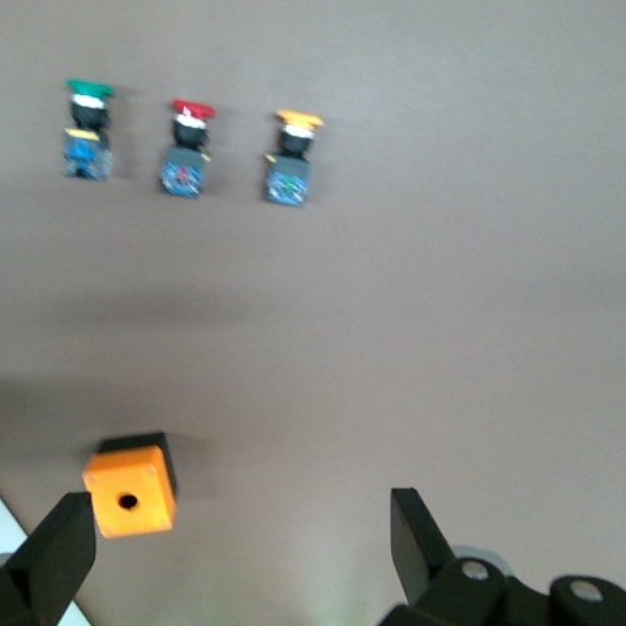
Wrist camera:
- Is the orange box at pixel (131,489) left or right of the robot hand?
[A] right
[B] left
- B
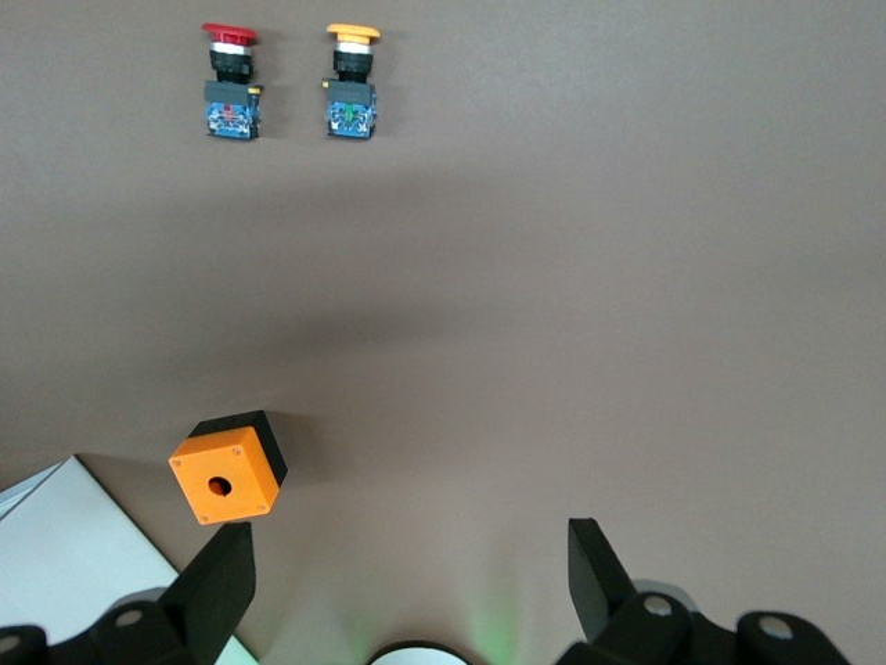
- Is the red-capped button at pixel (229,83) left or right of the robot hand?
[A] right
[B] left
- B
